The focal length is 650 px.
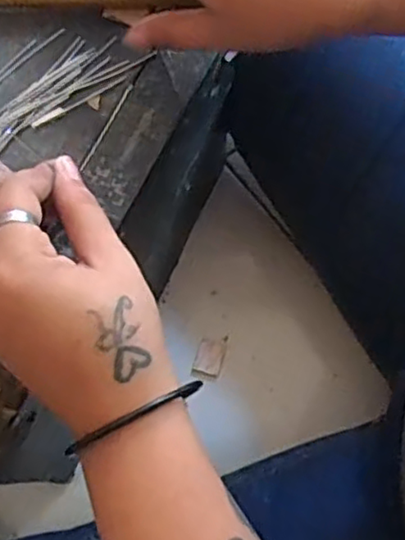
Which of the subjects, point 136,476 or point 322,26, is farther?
point 322,26

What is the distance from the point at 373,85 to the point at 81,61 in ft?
0.579

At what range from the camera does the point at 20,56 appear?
1.143ft

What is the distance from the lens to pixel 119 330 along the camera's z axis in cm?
25.2

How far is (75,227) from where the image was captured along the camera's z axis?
0.898ft

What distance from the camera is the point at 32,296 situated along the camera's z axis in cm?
24.0

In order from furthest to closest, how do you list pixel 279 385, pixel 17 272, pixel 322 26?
pixel 279 385, pixel 322 26, pixel 17 272

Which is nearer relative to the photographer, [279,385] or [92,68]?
[92,68]

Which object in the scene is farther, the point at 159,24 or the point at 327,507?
the point at 327,507

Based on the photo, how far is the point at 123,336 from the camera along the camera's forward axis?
0.253 meters

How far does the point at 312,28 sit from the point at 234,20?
35 millimetres

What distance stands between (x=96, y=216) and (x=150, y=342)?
0.194 ft

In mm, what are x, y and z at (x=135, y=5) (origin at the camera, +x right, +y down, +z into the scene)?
(-36, -144, 348)

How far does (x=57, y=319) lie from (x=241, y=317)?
288mm

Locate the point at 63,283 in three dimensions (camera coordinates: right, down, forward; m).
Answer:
(-0.052, 0.005, 0.245)

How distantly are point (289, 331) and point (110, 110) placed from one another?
9.95 inches

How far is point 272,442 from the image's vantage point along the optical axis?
1.549ft

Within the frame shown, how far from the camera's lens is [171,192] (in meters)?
0.420

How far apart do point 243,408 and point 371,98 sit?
23.6 cm

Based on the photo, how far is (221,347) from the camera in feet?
1.658

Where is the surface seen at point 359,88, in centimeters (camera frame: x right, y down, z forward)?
(9.6, -11.2, 39.6)

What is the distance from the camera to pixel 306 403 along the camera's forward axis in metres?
0.492

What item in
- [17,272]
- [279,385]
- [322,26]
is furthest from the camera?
[279,385]
